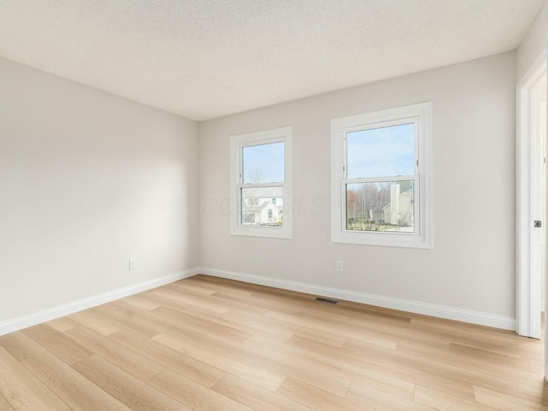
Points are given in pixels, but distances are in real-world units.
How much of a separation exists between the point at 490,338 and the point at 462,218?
1.06 m

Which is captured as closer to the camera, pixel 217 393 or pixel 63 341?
pixel 217 393

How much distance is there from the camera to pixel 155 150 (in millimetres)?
3887

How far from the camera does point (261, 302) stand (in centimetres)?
329

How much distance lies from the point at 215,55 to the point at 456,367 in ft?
10.4

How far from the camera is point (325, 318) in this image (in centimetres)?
286

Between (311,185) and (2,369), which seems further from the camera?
(311,185)

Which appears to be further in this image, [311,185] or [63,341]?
[311,185]

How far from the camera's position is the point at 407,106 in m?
3.02

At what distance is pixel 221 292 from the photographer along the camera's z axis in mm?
3667

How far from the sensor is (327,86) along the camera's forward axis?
10.8 ft

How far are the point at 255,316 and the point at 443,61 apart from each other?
314cm

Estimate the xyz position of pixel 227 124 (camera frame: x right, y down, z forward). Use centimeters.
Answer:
(-73, -127, 433)

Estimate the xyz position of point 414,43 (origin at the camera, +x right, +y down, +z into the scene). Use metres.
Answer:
(1.20, -1.39, 2.44)

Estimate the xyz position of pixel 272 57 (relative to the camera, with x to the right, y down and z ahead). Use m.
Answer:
(-0.02, -1.39, 2.62)

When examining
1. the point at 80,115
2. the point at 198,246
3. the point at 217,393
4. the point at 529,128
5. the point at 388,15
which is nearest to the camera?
the point at 217,393

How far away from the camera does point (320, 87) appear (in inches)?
130

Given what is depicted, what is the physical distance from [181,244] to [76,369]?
96.5 inches

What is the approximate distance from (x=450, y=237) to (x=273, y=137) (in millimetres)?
2426

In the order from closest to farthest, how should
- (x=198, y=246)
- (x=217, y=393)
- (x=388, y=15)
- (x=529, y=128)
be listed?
1. (x=217, y=393)
2. (x=388, y=15)
3. (x=529, y=128)
4. (x=198, y=246)

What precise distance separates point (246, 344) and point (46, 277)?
2176 mm

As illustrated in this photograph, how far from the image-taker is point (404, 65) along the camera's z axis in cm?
282

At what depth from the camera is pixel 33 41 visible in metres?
2.25
